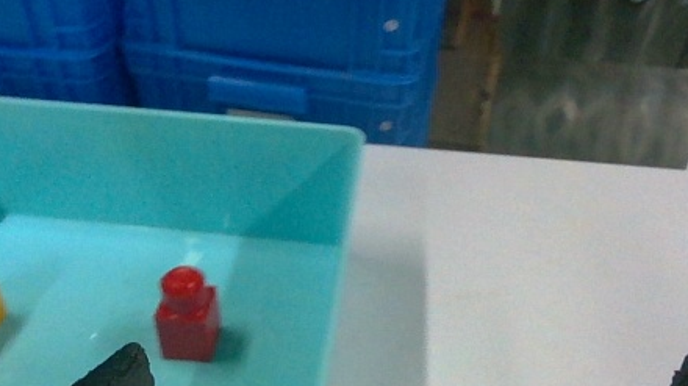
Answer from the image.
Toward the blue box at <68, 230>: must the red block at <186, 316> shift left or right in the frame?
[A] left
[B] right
[A] left
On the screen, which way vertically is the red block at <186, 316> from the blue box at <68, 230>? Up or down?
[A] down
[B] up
[A] down
